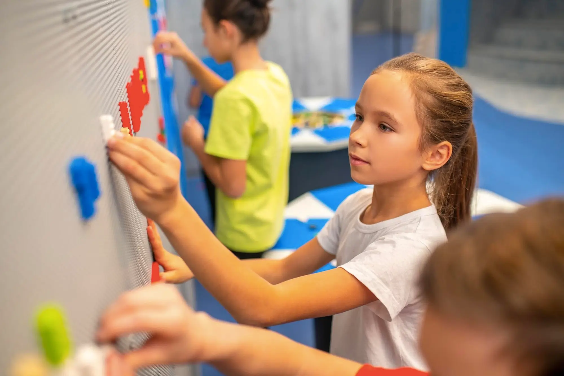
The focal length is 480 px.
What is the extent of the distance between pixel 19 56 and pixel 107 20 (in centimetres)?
32

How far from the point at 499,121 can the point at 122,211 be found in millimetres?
3982

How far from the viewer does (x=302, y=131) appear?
2.06 meters

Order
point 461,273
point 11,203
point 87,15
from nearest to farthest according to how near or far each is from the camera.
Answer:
1. point 11,203
2. point 461,273
3. point 87,15

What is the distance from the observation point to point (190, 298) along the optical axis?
1.51 metres

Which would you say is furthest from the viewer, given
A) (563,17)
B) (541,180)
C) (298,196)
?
(563,17)

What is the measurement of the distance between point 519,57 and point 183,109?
3.46m

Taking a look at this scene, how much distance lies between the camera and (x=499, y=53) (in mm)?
4828

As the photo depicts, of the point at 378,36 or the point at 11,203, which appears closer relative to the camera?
the point at 11,203

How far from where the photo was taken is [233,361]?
0.44m

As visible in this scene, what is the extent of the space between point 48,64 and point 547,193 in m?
2.83

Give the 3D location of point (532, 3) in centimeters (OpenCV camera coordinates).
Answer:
(242, -178, 462)

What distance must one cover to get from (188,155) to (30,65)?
292 centimetres

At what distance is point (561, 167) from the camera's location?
3037mm

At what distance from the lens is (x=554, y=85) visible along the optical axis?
171 inches

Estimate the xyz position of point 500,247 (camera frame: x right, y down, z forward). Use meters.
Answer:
(0.16, 0.05, 0.36)

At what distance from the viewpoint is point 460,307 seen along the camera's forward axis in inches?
14.6

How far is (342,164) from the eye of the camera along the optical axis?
203 cm

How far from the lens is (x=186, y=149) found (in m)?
3.19

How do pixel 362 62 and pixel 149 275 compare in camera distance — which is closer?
pixel 149 275

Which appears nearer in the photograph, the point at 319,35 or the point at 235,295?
the point at 235,295

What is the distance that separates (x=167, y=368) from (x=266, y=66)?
0.92m

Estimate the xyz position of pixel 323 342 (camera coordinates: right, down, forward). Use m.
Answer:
(0.11, 0.41, 1.27)
